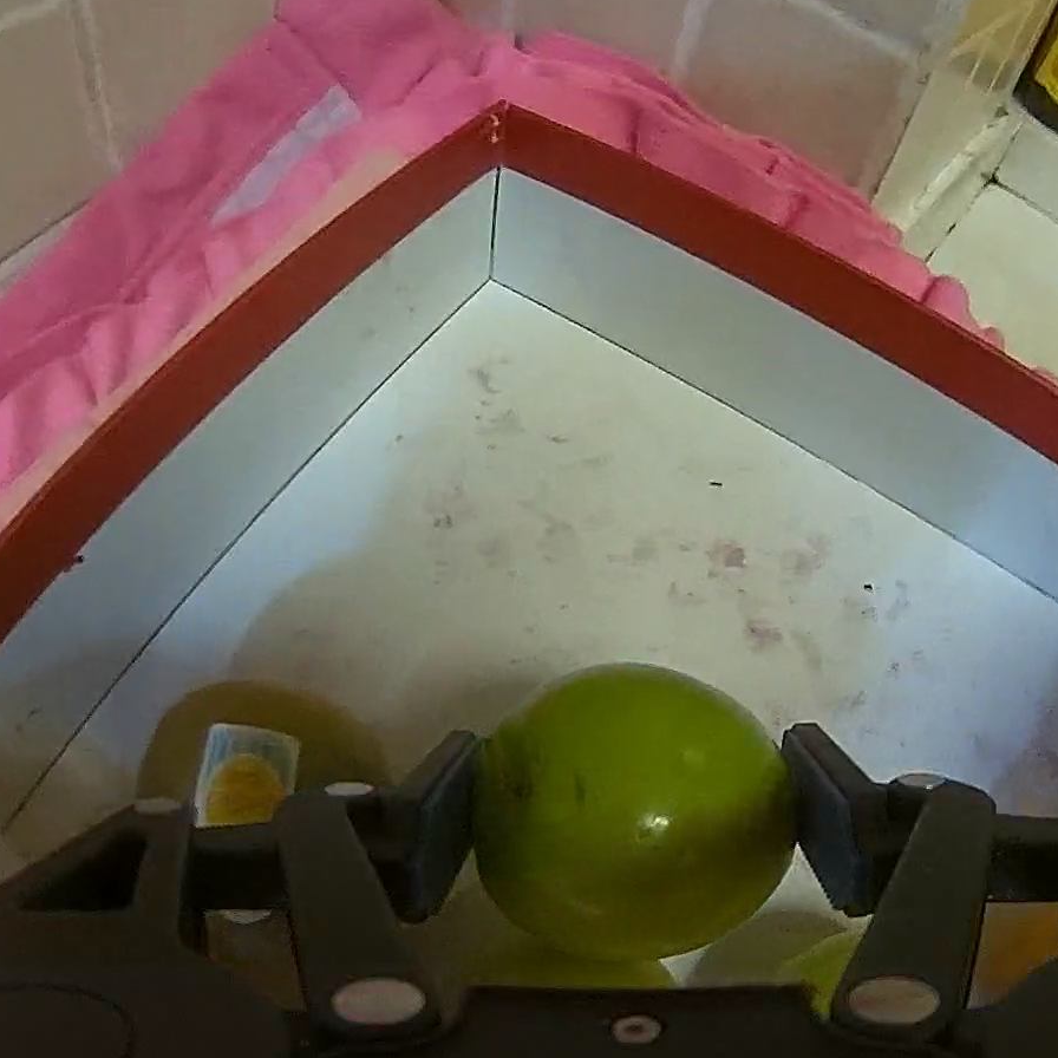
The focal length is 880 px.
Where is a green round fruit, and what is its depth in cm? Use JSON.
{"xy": [632, 802], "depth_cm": 11.5}
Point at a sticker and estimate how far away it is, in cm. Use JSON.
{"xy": [254, 755], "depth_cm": 13.6}
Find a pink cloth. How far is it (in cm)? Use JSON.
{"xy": [41, 371], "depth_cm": 20.2}
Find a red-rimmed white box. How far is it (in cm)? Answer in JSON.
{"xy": [868, 306], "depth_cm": 20.4}
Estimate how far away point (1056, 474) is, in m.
0.21
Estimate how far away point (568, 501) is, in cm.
23.1
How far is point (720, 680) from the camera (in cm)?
21.4
